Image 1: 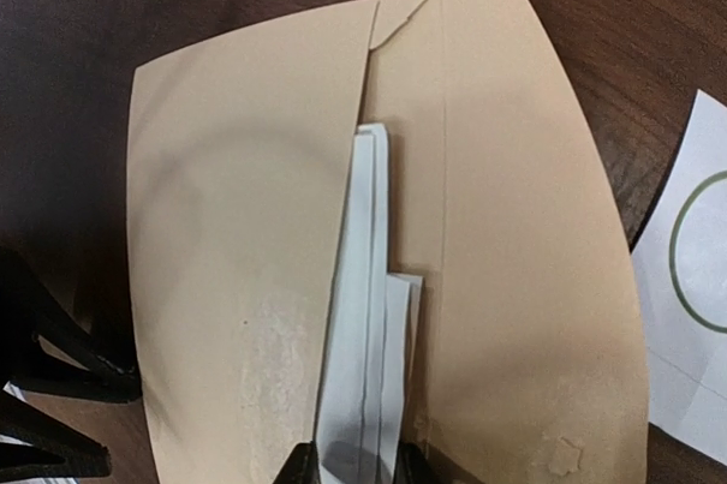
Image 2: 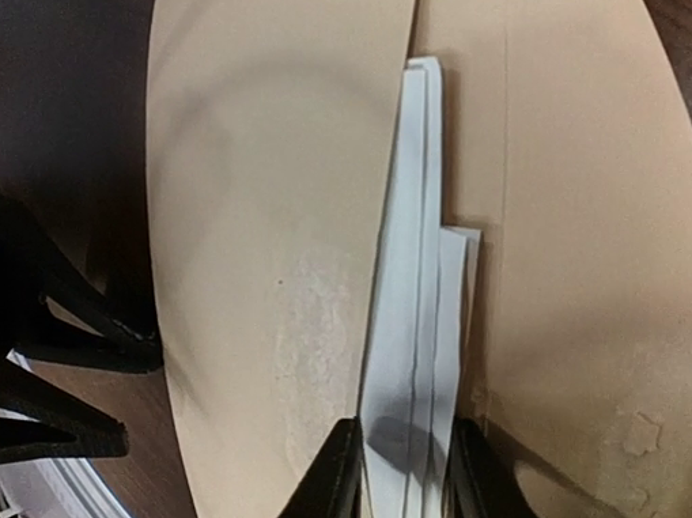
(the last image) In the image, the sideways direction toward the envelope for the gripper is right.
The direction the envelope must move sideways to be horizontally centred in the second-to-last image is left.
